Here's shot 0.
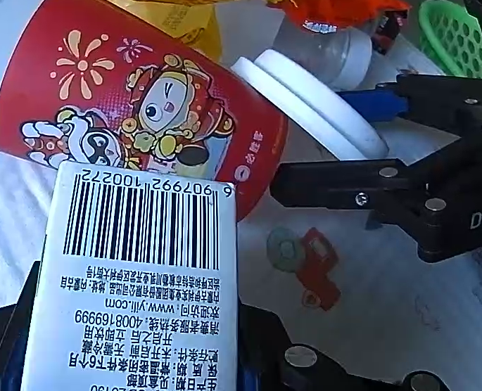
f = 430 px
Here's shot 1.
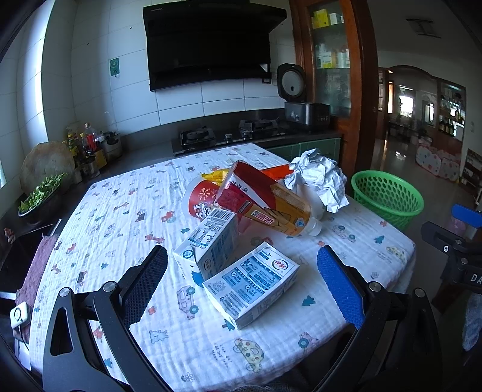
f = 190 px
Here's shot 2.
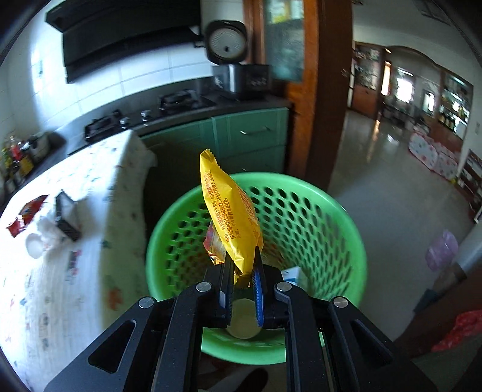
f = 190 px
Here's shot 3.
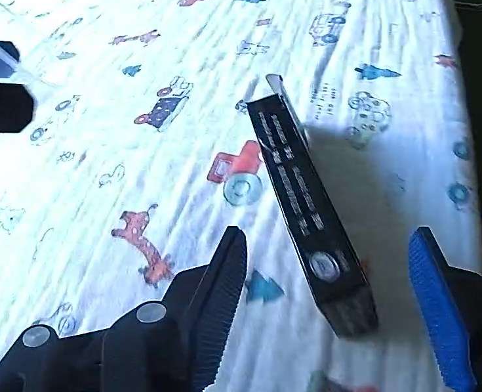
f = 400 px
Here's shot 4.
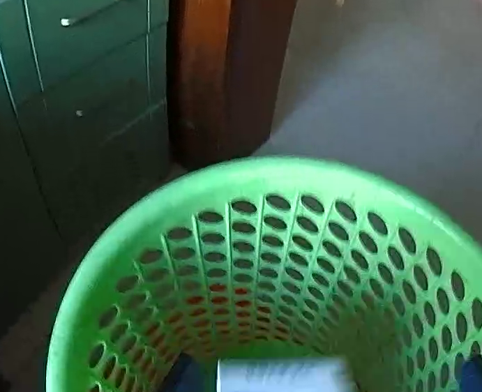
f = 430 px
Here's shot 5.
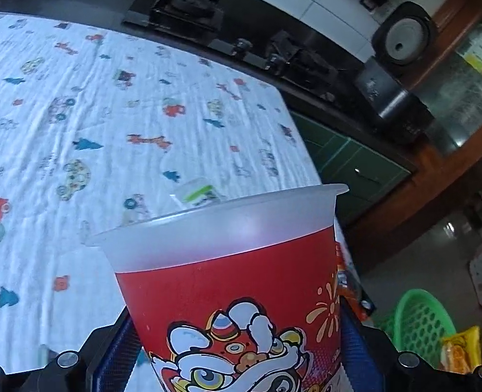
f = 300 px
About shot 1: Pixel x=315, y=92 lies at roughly 51.1 inches from the camera.
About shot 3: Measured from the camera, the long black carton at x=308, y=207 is 5.8 inches away.
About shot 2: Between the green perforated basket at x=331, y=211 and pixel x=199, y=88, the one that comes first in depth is the green perforated basket at x=331, y=211.
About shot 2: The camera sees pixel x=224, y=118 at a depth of 29.2 inches.
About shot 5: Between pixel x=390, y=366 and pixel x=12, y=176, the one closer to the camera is pixel x=390, y=366.
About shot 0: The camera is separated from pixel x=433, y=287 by 8.8 inches.
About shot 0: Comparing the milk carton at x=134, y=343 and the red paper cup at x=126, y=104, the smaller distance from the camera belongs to the milk carton.
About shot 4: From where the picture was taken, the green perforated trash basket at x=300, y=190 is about 11.8 inches away.
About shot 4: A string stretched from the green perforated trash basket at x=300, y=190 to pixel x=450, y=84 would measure 72.7 inches.
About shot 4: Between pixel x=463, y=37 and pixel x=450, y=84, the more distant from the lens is pixel x=463, y=37.
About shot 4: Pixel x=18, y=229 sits 33.4 inches from the camera.
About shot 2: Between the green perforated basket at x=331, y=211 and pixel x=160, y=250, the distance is 9.6 inches.
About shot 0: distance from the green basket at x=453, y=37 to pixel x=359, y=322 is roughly 21.7 inches
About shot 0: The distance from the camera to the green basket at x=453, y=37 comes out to 22.7 inches.
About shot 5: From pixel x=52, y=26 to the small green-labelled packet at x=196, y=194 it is 18.3 inches.
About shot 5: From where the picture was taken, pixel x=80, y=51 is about 14.8 inches away.
